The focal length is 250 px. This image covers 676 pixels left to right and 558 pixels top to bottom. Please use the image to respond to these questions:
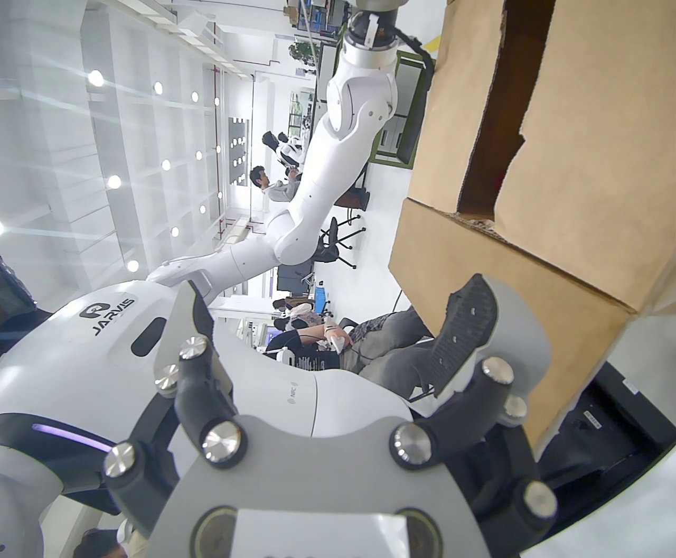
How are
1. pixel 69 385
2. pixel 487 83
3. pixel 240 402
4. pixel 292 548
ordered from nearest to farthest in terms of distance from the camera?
1. pixel 292 548
2. pixel 487 83
3. pixel 69 385
4. pixel 240 402

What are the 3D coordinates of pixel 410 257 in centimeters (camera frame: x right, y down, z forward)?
(11.7, -2.0, 35.7)

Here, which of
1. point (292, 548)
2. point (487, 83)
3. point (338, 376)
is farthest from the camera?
point (338, 376)

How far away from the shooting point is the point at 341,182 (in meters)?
0.441

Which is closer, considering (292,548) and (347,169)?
(292,548)

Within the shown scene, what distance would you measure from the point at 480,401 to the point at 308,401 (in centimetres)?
38.3

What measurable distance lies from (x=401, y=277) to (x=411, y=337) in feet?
2.275

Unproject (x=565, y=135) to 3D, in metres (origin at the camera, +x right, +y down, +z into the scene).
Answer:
(0.146, -0.084, 0.139)

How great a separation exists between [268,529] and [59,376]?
0.363 m

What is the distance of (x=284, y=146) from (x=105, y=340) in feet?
11.873

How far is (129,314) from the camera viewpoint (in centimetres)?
33.4

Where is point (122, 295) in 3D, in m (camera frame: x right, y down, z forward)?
(-0.297, 0.034, 0.358)

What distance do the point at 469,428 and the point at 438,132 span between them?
1.091 ft

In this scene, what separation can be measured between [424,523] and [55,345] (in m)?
0.416

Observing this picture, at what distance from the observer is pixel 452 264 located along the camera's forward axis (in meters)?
0.256

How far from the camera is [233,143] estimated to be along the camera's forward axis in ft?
21.013

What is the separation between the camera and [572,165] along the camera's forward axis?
135 millimetres

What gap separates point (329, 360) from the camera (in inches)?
48.16

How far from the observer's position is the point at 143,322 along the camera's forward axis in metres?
0.344

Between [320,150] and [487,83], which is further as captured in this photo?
[320,150]

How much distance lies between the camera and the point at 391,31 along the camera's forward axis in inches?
11.64

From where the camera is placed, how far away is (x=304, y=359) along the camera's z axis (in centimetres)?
121.9

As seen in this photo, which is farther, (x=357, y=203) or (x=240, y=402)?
(x=357, y=203)
